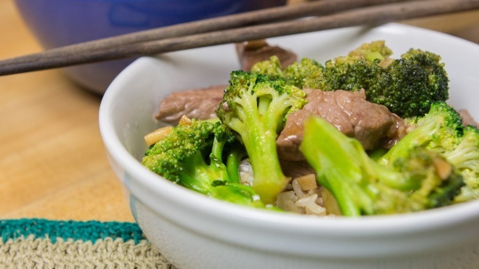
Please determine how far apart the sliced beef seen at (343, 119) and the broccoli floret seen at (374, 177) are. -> 35 mm.
